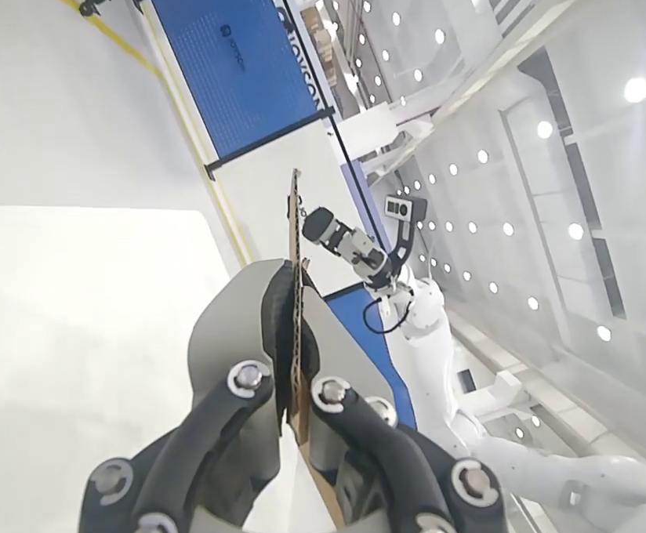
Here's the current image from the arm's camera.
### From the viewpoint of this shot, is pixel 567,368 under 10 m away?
Yes.

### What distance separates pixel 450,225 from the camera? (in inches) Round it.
293 in.

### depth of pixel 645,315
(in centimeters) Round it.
440 cm.

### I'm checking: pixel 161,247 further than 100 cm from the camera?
No.

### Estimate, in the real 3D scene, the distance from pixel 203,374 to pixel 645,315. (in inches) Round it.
226 in.

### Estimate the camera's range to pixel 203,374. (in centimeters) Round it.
9 cm.

